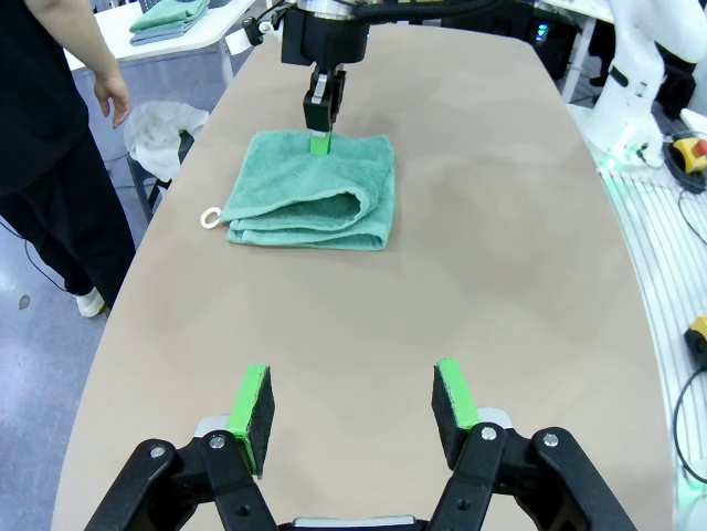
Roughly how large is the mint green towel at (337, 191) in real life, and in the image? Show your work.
Actual size ~ 19.0 cm
Endpoints: (235, 186), (394, 194)
Size in the image = sqrt((394 - 235)**2 + (194 - 186)**2) = 159 px
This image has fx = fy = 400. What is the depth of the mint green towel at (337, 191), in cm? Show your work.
Distance from the camera = focal length * actual size / size in the image = 400 * 19.0 / 159 = 47.8 cm
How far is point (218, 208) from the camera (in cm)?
46.2
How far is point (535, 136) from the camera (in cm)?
54.2
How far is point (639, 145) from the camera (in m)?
0.674
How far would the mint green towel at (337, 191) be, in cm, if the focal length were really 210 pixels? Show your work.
Distance from the camera = focal length * actual size / size in the image = 210 * 19.0 / 159 = 25.1 cm
